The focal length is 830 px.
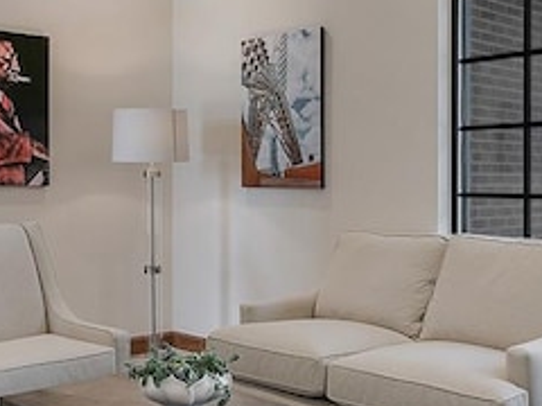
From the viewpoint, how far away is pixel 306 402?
3.25 m

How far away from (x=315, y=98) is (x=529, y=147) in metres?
1.19

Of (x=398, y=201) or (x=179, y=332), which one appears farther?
(x=179, y=332)

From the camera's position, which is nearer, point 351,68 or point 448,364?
point 448,364

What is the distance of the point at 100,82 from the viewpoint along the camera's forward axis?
5.12 m

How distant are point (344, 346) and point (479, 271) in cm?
64

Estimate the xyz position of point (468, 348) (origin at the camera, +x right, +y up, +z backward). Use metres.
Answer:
(0.75, -0.55, -3.21)

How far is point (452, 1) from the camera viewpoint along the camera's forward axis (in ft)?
13.1

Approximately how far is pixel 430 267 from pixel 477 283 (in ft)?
1.00

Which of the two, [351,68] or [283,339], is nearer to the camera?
[283,339]

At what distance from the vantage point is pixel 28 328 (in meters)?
3.75

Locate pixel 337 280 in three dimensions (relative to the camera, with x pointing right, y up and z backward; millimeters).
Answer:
(309, -365, -3930)

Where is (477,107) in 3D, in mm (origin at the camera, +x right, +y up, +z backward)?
(977, 457, -3987)

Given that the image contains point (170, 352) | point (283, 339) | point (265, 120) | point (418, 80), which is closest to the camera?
point (170, 352)

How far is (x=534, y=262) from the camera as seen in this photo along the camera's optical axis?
3283 mm

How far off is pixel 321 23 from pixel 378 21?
0.39 metres

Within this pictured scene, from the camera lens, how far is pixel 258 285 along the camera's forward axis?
16.1 ft

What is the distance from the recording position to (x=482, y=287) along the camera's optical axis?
3.38 m

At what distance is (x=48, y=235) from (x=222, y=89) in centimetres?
138

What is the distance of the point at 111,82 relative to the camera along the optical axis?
5182 millimetres

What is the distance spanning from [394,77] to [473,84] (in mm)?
387

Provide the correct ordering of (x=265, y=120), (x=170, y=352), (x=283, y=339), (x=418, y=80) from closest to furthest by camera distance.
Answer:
1. (x=170, y=352)
2. (x=283, y=339)
3. (x=418, y=80)
4. (x=265, y=120)

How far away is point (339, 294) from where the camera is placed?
153 inches
